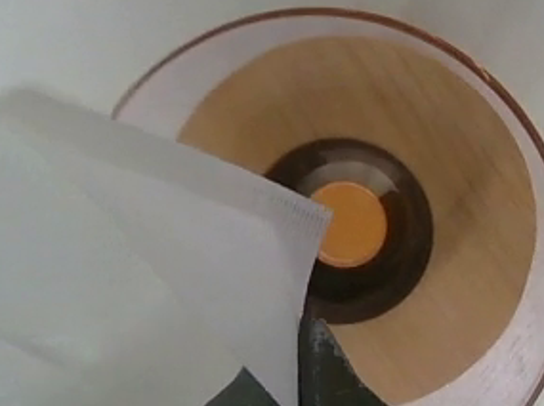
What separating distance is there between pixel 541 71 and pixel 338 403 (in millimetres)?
297

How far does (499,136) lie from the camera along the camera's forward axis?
0.225m

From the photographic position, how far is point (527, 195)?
0.224 metres

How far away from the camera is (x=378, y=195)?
24.6 cm

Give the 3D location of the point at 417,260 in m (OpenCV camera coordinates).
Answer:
(0.046, 0.018, 0.235)

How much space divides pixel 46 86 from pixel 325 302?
0.223 meters

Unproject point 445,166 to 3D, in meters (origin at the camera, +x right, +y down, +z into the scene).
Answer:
(0.053, -0.011, 0.227)

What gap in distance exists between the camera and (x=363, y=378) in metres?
0.239

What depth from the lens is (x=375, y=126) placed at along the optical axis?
230 mm

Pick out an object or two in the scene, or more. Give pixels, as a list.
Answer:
- coffee filter (67,281)

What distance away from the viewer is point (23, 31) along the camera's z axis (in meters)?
0.397

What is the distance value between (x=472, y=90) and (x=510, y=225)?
0.141ft

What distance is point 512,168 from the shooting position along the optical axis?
0.225 meters

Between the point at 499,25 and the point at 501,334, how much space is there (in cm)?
18.0

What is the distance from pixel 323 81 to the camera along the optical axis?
0.769 feet
